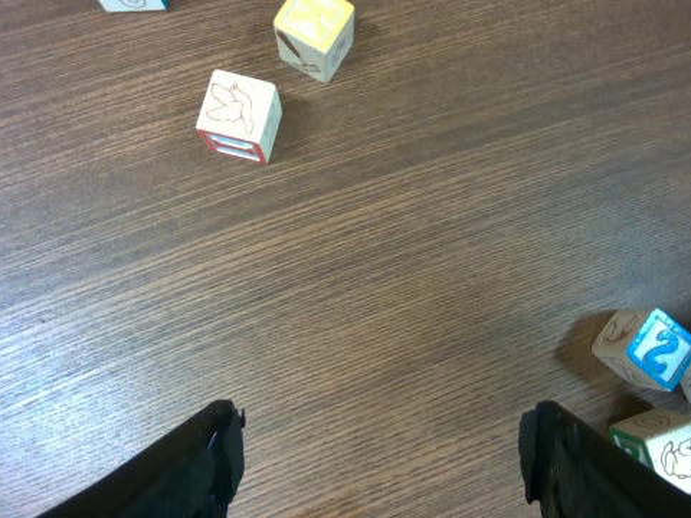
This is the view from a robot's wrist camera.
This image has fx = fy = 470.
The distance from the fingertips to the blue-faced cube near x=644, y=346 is 17.2 cm.
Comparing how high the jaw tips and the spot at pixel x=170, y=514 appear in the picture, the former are higher.
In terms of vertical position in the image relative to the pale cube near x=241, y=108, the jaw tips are further down.
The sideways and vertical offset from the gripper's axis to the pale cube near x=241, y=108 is 6.8 cm left and 4.1 cm up.
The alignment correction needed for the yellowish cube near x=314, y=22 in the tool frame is 3.6 cm left and 7.6 cm up.
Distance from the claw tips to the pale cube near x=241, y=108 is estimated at 17.0 cm.
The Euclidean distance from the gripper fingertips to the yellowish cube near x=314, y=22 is 19.8 cm.
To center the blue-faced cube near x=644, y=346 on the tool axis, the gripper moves 12.0 cm right and 6.0 cm down.
